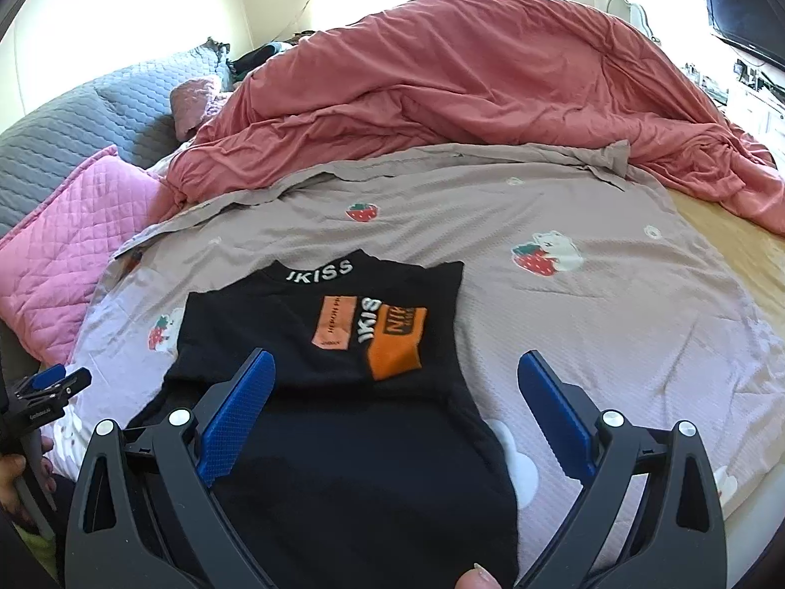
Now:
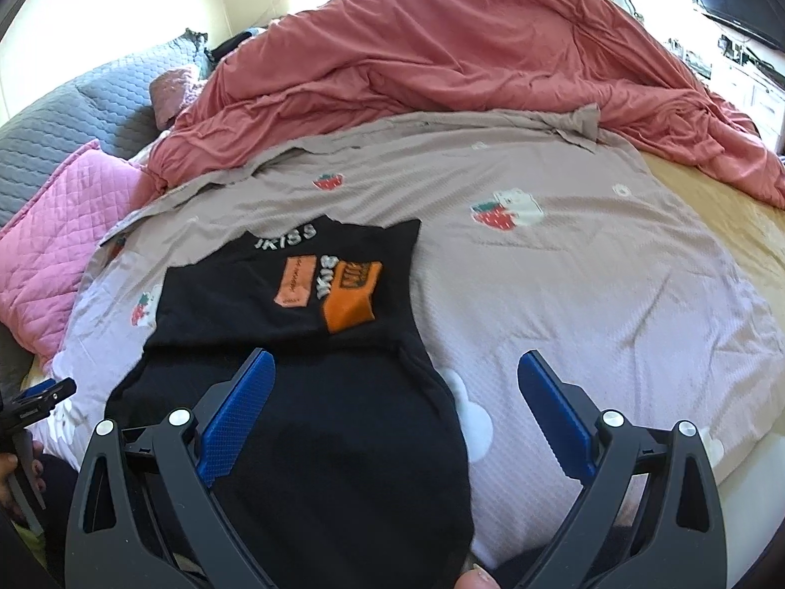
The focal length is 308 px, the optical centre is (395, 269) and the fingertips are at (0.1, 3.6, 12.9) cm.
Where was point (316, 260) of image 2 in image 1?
[356, 301]
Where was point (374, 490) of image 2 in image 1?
[425, 540]
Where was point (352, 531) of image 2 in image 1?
[399, 577]
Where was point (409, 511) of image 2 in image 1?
[459, 558]
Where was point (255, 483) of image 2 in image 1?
[297, 531]
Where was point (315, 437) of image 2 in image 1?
[365, 490]
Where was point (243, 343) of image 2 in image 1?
[279, 386]
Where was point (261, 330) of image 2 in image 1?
[298, 373]
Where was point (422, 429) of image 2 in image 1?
[475, 481]
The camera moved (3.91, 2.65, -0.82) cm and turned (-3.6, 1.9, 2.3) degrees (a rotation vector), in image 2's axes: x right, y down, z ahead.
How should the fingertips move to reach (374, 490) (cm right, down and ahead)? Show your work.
Match in image 1: (425, 540)
Lens distortion: too large to triangulate
Depth ≈ 17.6 cm
Right of the camera ≈ -1.5 cm
Down from the camera ≈ 15.6 cm
From the fingertips = (right, down, depth) - fingertips = (-1.5, 15.6, 17.6) - (0.1, 3.6, 12.9) = (-1.6, 12.0, 4.7) cm
Would closing now pinch that exact spot? no
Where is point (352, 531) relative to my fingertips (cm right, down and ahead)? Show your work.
Match in image 1: (399, 577)
Lens distortion: too large to triangulate
Depth ≈ 16.2 cm
Right of the camera ≈ -3.2 cm
Down from the camera ≈ 19.2 cm
From the fingertips = (right, down, depth) - fingertips = (-3.2, 19.2, 16.2) - (0.1, 3.6, 12.9) = (-3.3, 15.6, 3.3) cm
Would closing now pinch that exact spot? no
